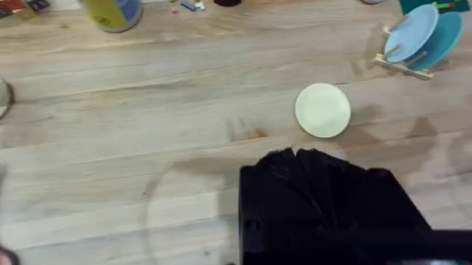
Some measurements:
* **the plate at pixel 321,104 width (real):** 11.3 cm
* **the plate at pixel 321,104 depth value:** 55.8 cm
